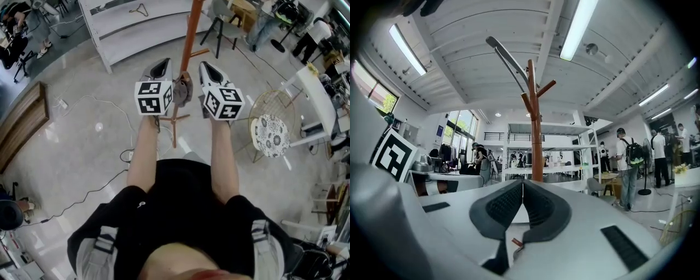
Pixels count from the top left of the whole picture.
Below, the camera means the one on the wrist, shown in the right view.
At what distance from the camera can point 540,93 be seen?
0.997 feet

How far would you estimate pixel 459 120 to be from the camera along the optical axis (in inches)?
176.16

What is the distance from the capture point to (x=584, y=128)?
1.63 metres

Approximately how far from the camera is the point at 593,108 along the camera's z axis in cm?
215.8

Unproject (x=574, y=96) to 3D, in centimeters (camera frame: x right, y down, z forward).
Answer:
(144.9, -125.6, 206.7)

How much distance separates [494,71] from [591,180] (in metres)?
2.94

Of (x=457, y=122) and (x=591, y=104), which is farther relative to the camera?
(x=457, y=122)

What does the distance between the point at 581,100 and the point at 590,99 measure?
312 mm

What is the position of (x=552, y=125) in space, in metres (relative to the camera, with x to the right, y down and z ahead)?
(0.546, -0.272, 1.526)

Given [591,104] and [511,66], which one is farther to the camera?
[591,104]

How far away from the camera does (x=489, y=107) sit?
7.194ft

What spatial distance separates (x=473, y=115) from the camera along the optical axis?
6125 mm

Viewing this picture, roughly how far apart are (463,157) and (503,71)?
9.090ft

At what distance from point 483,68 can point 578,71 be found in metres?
2.02

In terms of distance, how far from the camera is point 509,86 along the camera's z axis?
1.84 m

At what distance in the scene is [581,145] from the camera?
1486 mm

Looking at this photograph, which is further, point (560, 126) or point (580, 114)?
point (580, 114)
